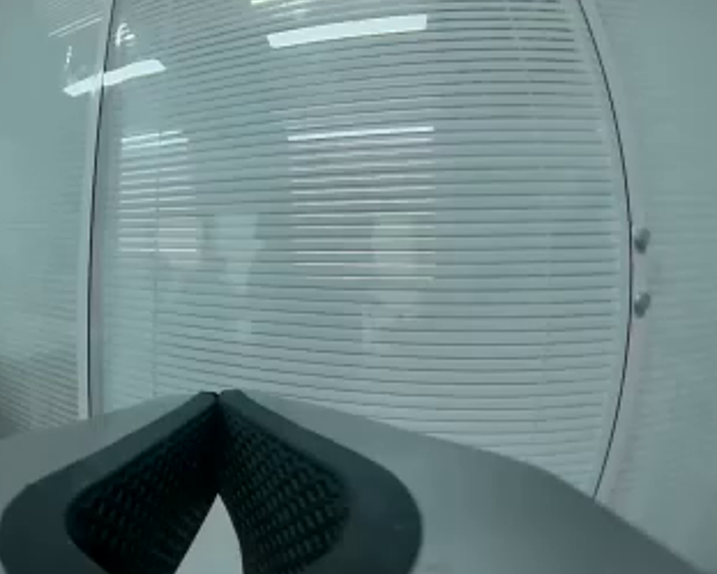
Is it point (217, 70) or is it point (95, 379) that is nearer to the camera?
point (217, 70)

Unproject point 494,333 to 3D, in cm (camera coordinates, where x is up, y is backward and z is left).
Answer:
(-7.5, -58.4, -21.6)

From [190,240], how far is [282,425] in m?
0.57

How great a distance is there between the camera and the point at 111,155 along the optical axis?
1.793 ft

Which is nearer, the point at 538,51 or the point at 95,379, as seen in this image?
the point at 538,51

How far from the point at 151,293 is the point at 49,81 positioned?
61.7 cm

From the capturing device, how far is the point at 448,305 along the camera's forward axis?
0.58 meters

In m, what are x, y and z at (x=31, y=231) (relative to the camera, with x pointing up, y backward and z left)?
(0.099, -0.572, 0.756)

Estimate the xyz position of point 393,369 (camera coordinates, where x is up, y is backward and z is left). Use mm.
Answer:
(-134, -596, -58)

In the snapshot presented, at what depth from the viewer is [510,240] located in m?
0.56

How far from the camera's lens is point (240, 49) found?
1.700 ft

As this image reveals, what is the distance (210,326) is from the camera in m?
0.59

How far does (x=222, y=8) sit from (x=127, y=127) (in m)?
0.32

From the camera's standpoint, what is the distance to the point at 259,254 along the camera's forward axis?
0.57 m

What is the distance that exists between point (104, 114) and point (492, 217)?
77.2cm

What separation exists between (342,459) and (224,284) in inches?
21.89

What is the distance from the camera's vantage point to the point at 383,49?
1.704 ft

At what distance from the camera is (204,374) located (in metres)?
0.61

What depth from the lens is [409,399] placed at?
60.4cm

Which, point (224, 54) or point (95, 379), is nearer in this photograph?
point (224, 54)

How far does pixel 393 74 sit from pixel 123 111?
54.0cm
